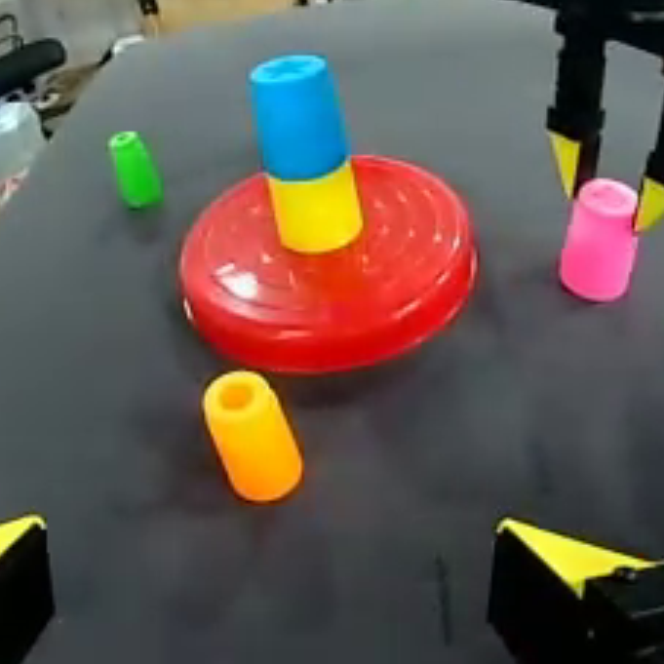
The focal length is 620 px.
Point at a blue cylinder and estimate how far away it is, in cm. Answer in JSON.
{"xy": [291, 89], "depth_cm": 28.2}
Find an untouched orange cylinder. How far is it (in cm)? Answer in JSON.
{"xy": [244, 419], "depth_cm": 22.7}
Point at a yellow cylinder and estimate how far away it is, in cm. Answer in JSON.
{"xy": [317, 214], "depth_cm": 32.5}
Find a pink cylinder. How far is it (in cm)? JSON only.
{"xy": [604, 244], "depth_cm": 28.8}
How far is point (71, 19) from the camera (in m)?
2.736
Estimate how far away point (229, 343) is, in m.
0.326
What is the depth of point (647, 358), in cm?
27.1
